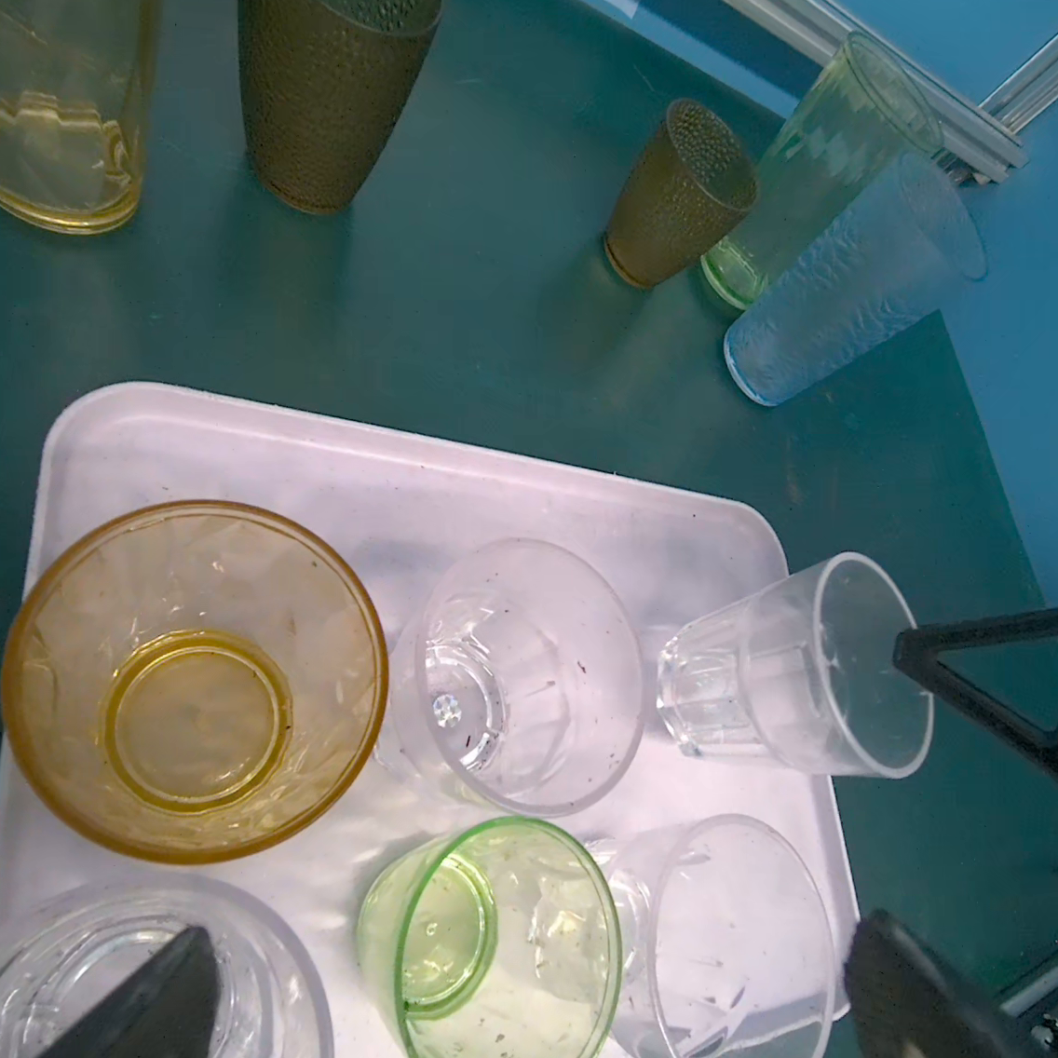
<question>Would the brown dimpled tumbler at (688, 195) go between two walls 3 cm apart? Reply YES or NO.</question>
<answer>NO.</answer>
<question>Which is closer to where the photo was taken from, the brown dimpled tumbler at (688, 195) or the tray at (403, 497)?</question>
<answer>The tray is nearer the lens.</answer>
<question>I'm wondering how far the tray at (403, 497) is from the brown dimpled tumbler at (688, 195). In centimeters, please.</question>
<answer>~23.6 cm</answer>
